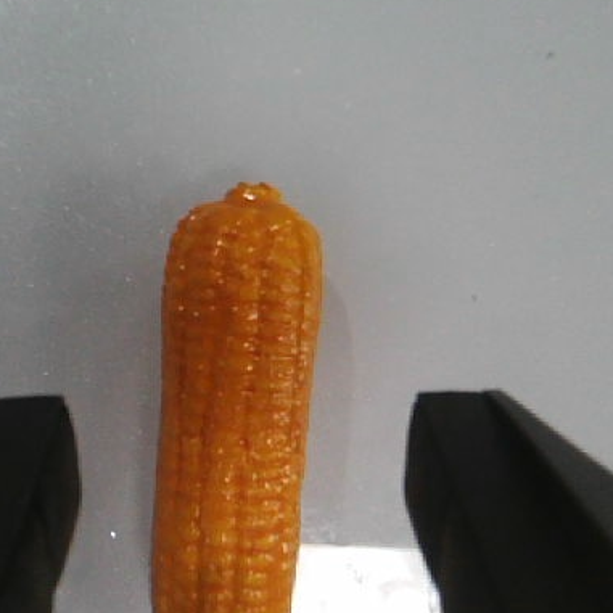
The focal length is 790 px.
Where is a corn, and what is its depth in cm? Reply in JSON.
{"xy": [243, 283], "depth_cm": 20.1}
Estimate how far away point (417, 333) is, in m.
0.245
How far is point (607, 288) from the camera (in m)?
0.249
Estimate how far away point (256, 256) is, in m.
0.204
